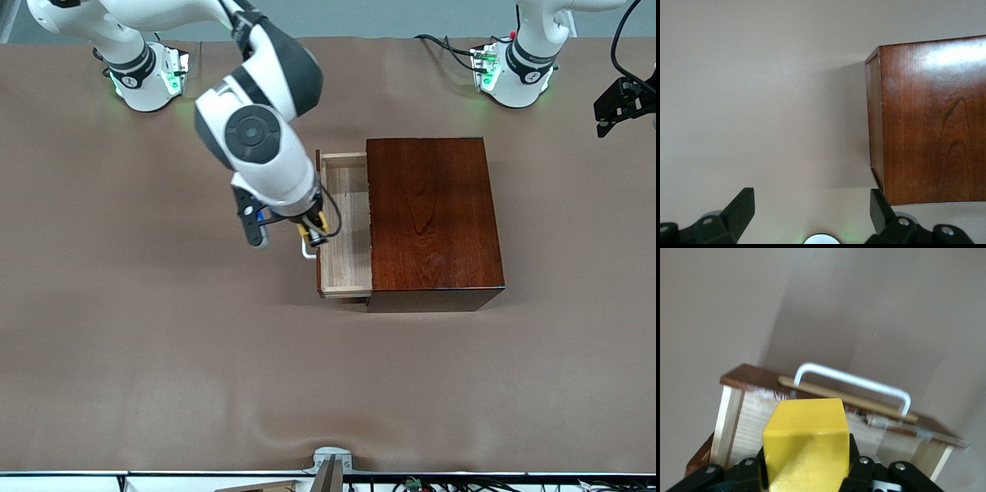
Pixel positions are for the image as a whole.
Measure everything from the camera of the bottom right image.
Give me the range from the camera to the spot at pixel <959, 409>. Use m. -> ~0.456m
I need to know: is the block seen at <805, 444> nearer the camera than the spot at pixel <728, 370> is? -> yes
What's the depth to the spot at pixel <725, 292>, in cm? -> ~36.0cm
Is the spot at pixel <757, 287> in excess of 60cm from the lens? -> no
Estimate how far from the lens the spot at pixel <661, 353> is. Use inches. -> ~15.1in
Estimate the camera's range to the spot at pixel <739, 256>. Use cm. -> ~34.4cm
